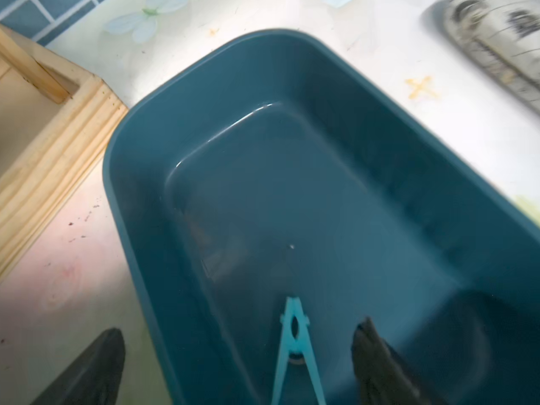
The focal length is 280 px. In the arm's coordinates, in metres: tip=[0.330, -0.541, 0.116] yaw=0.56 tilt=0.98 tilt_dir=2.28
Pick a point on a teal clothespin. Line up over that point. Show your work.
Teal clothespin: at (297, 345)
Where the gripper would land: (266, 331)
Gap right in the image ≈ 0.017 m
Gap up in the image ≈ -0.006 m
Image right, in the arm's axes = (cos(yaw), sin(yaw)) = (cos(0.56), sin(0.56)) = (0.847, 0.531)
Image up, in the arm's axes = (-sin(yaw), cos(yaw)) = (-0.531, 0.847)
Move = gap right × image right + gap up × image up = 0.017 × (0.847, 0.531) + (-0.006) × (-0.531, 0.847) = (0.018, 0.004) m
Target = tip + move = (0.330, -0.541) + (0.018, 0.004) = (0.348, -0.537) m
Length of the move = √(0.018² + 0.004²) = 0.018 m
Lined up before moving (within 0.02 m)? 0.018 < 0.02, so yes
